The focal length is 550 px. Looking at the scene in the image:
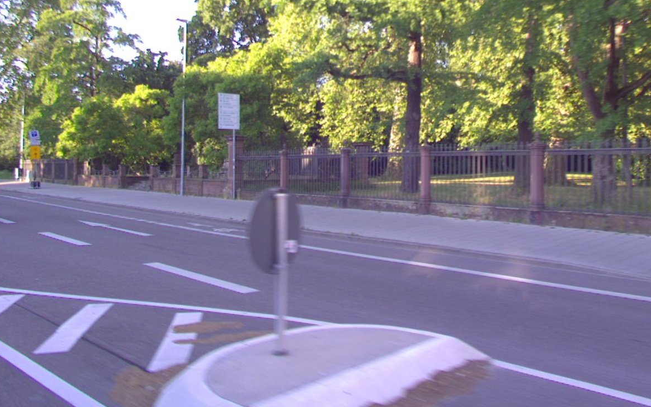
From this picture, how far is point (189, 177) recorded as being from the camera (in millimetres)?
28696

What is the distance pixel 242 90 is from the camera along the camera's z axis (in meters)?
26.8

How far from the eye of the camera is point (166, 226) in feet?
52.8

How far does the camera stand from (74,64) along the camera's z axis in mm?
55475

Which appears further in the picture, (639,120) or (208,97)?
(208,97)

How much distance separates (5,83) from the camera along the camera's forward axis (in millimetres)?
57660

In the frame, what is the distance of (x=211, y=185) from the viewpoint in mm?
26585

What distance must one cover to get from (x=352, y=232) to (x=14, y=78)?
5578 cm

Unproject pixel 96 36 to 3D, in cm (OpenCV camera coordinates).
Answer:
(-1888, -1342, 4613)

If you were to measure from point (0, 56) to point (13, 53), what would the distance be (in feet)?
6.86

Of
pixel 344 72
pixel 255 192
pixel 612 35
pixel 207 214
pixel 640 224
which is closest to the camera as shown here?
pixel 640 224

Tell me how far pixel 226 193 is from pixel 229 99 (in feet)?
13.4

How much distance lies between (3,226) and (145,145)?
2473 centimetres

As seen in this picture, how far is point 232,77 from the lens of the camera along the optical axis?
26.9 meters

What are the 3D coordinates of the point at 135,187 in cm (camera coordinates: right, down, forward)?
(-1183, -107, 3565)

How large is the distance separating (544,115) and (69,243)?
1535cm

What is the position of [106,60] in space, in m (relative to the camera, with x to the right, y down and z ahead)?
(-18.03, -11.55, 46.16)

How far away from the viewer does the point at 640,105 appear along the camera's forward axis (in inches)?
600

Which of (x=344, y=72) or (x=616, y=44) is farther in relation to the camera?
(x=344, y=72)

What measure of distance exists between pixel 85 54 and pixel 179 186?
24.0 meters

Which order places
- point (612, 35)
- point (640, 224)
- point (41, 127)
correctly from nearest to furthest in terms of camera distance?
point (640, 224), point (612, 35), point (41, 127)

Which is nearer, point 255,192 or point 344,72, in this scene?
point 344,72

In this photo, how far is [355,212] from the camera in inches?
712
